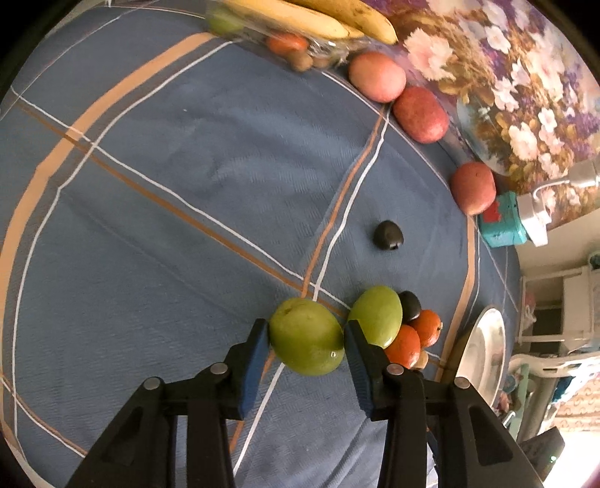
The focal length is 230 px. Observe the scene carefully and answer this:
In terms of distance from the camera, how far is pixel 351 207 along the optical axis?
0.177 m

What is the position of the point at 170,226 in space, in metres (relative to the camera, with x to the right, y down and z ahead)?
(-0.078, -0.022, 0.118)

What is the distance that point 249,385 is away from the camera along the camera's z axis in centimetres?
7.4

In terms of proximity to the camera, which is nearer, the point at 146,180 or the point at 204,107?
the point at 146,180

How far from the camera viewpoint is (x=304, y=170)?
0.163 meters

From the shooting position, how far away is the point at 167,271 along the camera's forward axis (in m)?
0.115

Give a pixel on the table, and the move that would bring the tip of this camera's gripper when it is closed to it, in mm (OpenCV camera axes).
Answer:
(150, 188), offset (-94, -81, -17)

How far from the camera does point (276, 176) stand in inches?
5.99

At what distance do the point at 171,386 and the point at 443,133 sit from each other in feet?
1.127

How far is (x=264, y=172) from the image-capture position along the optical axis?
0.488 ft

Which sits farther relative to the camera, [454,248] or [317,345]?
[454,248]

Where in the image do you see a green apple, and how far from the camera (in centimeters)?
(306, 338), 10.5 centimeters

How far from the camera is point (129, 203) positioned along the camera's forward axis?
4.22 inches

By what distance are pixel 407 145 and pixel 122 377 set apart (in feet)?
1.114

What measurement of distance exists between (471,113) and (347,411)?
0.398 meters

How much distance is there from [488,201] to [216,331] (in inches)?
13.59

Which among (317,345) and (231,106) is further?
(231,106)

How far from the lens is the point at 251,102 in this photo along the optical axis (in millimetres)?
149

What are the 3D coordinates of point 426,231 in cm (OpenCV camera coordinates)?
(12.9, -3.4, 21.6)
